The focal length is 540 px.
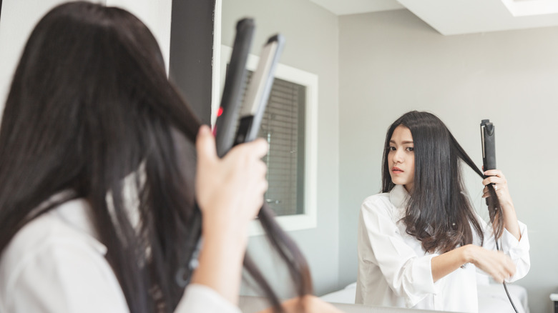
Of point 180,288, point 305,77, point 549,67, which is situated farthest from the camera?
point 305,77

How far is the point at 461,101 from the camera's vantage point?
55.3 inches

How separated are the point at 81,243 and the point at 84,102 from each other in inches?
6.4

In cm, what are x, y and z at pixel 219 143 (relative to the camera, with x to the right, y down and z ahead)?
(-6, -1, 54)

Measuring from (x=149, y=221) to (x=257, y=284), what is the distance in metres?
0.15

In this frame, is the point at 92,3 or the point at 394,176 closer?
the point at 92,3

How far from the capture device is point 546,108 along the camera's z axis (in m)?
1.33

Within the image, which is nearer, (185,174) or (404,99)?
(185,174)

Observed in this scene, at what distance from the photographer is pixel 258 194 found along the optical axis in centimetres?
55

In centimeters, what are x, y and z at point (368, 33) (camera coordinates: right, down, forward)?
(26, -36, 156)

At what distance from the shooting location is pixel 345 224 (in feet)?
5.05

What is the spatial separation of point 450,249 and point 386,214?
0.60 feet

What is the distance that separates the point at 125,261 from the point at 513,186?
1059mm

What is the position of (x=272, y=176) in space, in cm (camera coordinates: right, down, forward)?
(-2, 6, 167)

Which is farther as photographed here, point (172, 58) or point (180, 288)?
point (172, 58)

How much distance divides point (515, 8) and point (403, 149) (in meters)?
0.45

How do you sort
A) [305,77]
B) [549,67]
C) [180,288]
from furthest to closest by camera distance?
[305,77] → [549,67] → [180,288]

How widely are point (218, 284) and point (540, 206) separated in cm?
106

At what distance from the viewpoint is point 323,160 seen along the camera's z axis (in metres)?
1.61

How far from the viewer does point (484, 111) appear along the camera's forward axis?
1383 mm

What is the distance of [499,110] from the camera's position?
4.49ft

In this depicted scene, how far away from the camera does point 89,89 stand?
0.62 meters

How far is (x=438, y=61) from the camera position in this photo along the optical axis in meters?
1.44
